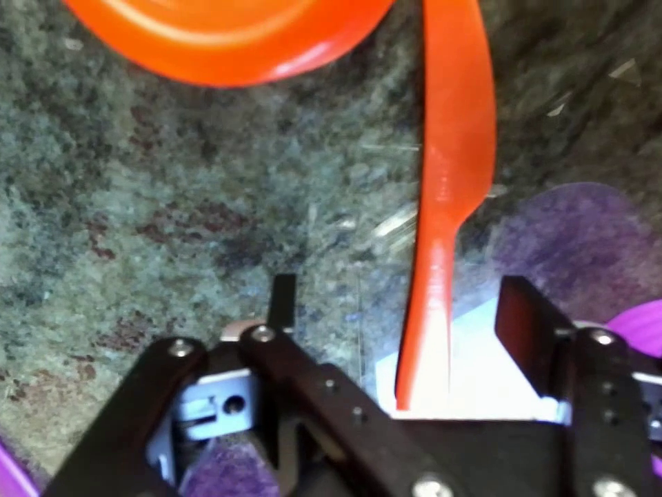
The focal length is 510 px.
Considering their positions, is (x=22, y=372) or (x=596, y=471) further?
(x=22, y=372)

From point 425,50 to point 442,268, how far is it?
0.07 m

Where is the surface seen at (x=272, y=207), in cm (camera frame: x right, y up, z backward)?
(-2.1, 1.4, -17.7)

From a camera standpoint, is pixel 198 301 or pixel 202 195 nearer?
pixel 202 195

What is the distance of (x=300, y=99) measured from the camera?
0.523 ft

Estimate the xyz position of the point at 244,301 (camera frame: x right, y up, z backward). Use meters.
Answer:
(-0.034, -0.021, -0.196)

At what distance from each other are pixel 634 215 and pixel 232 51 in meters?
0.15

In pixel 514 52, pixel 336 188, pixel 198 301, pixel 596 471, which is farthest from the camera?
pixel 198 301

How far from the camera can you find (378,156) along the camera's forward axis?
168 millimetres

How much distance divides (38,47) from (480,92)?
5.41 inches

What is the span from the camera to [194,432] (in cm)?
11.2

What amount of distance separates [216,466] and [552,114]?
207 mm

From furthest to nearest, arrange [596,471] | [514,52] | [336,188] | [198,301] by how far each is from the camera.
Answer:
[198,301] > [336,188] > [514,52] > [596,471]

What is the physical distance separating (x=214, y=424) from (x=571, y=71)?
0.14 meters

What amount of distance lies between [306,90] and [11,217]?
0.12 m

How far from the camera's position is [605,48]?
0.498 feet

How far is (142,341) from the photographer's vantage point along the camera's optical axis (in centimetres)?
20.6

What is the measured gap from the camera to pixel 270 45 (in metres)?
0.07

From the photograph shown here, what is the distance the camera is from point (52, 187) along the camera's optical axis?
175 mm

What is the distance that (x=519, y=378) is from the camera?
209mm

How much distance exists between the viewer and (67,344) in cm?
20.8

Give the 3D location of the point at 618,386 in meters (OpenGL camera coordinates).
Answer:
(0.054, -0.026, -0.098)
